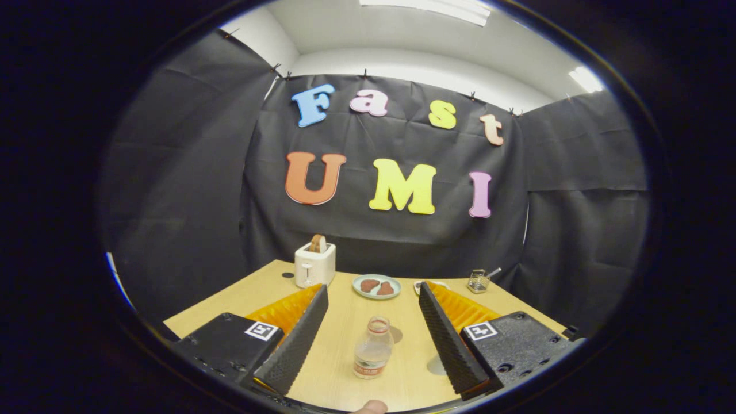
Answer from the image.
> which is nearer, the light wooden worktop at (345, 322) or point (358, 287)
the light wooden worktop at (345, 322)
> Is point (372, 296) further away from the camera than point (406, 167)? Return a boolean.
false
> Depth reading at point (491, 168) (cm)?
97.0cm
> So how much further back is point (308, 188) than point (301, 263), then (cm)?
29.6cm
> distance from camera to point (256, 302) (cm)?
45.1cm
